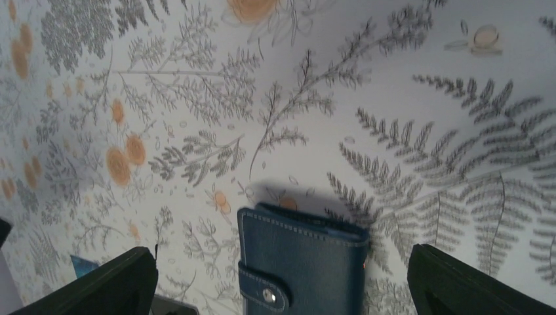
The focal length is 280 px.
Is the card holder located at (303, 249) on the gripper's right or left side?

right

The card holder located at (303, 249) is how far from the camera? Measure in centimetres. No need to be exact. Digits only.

15

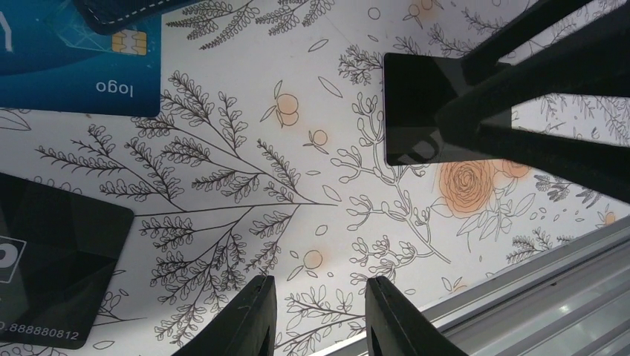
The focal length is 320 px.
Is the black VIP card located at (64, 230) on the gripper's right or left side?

left

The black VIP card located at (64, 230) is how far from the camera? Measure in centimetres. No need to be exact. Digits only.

11

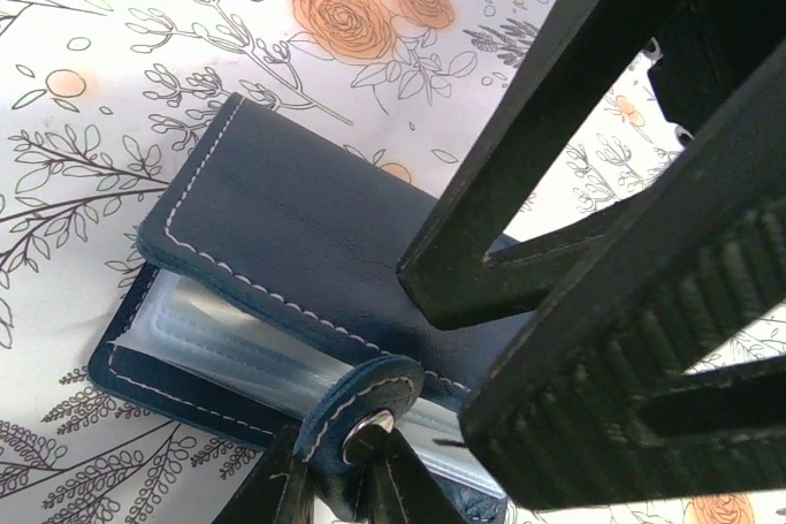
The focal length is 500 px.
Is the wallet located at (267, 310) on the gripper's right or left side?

left

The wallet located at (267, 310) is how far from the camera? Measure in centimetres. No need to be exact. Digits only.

7

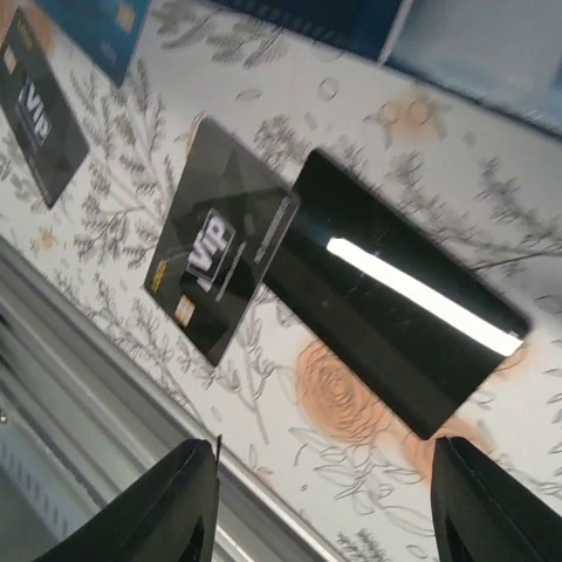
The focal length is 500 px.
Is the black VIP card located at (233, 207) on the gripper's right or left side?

left

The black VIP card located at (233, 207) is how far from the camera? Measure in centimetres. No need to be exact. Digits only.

19

